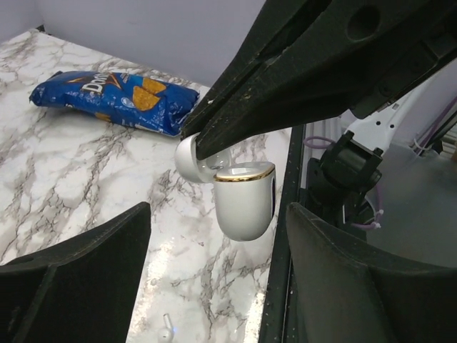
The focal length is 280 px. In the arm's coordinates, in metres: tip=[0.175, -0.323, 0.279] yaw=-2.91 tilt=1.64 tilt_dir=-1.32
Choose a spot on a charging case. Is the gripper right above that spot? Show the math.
Charging case: at (244, 204)
Where the gripper would land: (218, 210)
Error right in the image ≈ 0.005 m
Error up in the image ≈ -0.022 m, after correcting for the viewing angle (in raw pixels, the point is above the landing spot)
Image right, in the arm's axes = (cos(yaw), sin(yaw)) = (cos(-2.91), sin(-2.91)) = (-0.973, -0.230)
Image up, in the arm's axes = (-sin(yaw), cos(yaw)) = (0.230, -0.973)
Move = error right · image right + error up · image up = 0.005 · (-0.973, -0.230) + (-0.022) · (0.230, -0.973) = (-0.010, 0.020) m
Goal = tip + move = (0.175, -0.323) + (-0.010, 0.020) = (0.165, -0.303) m
Length of the move = √((-0.010)² + 0.020²) = 0.022 m
Lined up (within 0.02 m)? 0.022 ≥ 0.02, so no
